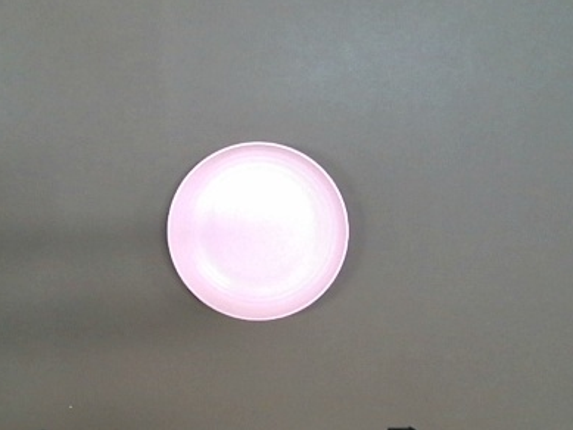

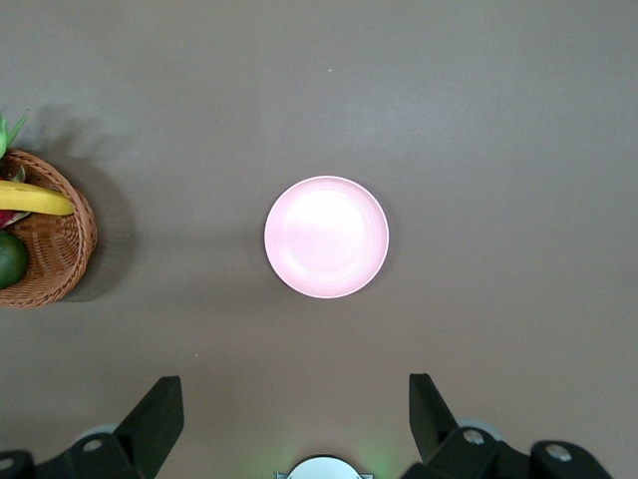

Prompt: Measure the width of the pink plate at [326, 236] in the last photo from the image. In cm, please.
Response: 19.8

